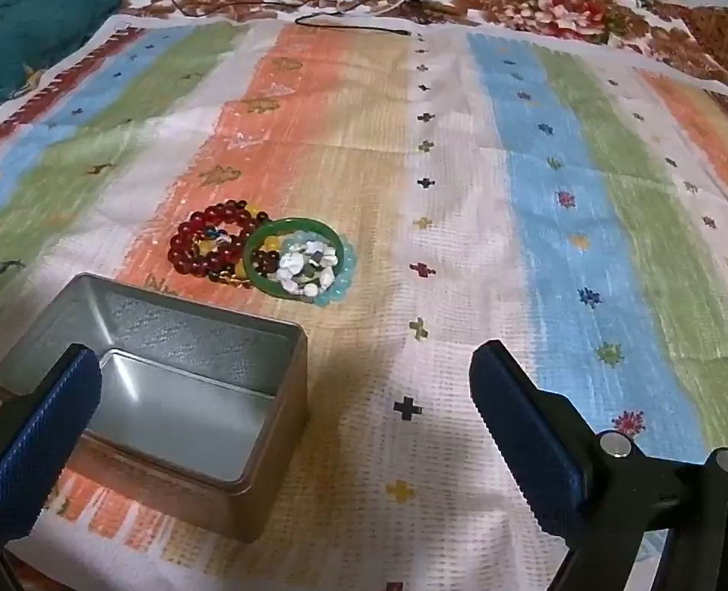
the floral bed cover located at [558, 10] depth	78 centimetres
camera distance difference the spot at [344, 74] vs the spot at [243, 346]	33 centimetres
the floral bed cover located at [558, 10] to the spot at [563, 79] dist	33 centimetres
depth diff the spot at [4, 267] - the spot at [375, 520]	10 centimetres
